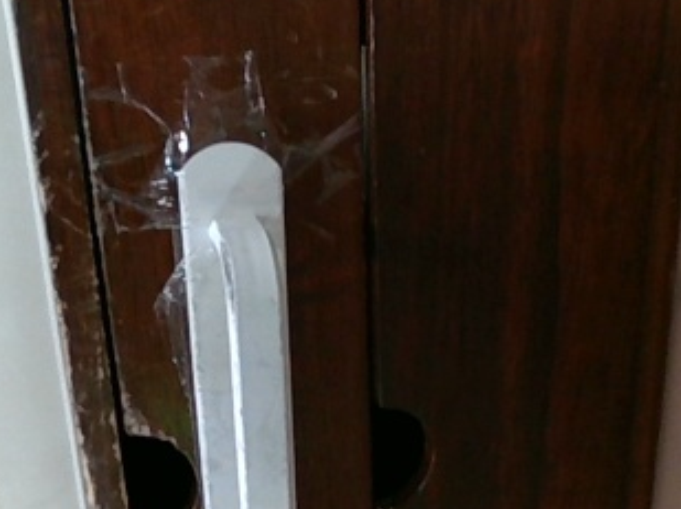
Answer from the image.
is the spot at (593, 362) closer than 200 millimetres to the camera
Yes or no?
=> no
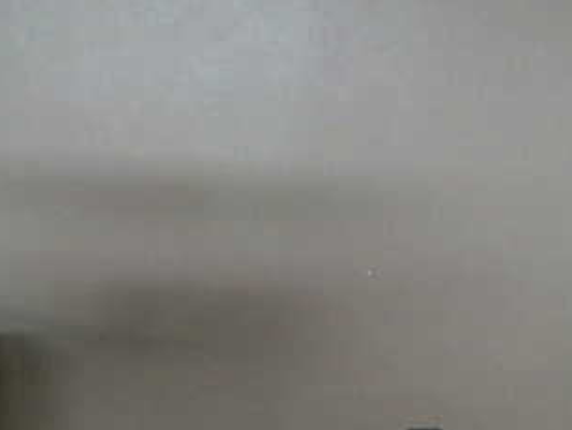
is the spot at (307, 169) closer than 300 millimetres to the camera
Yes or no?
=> no
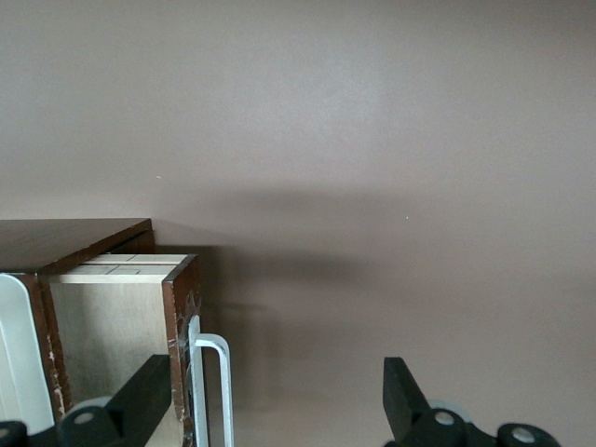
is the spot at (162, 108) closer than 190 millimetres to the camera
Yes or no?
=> no
